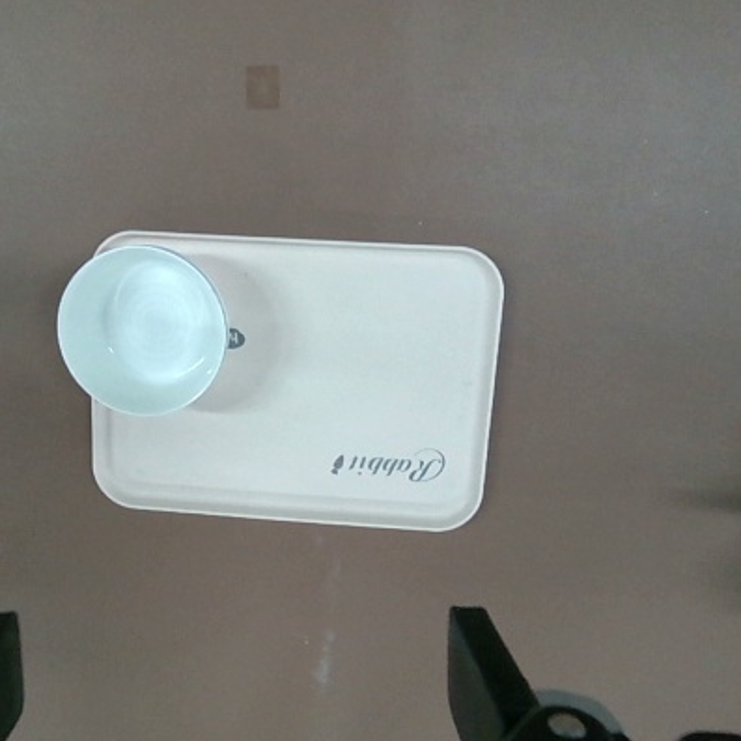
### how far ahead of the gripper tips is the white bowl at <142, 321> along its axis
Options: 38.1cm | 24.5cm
38.1cm

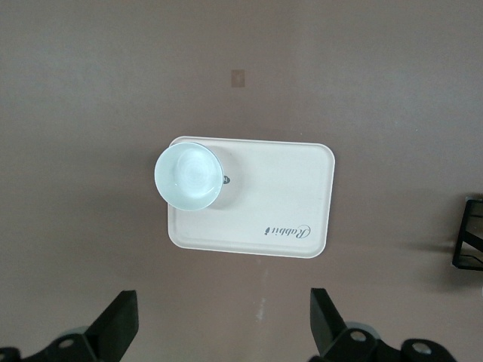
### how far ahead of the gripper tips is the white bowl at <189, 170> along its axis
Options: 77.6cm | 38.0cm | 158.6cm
38.0cm

